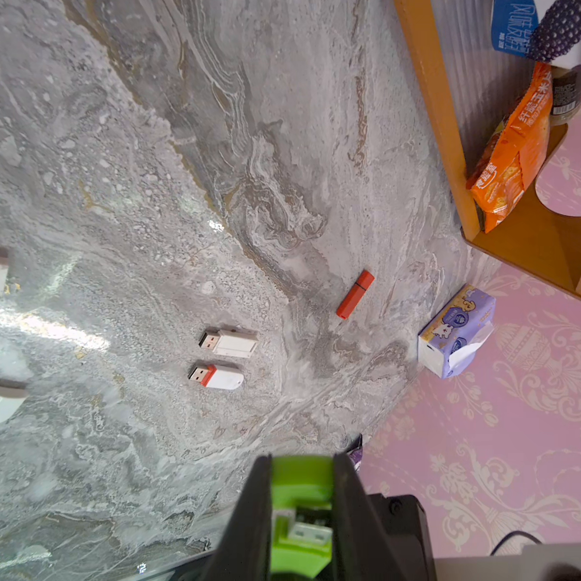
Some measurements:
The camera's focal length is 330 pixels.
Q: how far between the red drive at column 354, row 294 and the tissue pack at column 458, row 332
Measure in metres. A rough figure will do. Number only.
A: 0.28
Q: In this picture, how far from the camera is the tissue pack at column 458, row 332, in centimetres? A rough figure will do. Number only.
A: 53
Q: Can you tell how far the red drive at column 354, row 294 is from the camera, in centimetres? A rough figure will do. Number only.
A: 35
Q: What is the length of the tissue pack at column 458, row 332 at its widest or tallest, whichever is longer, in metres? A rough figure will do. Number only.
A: 0.16
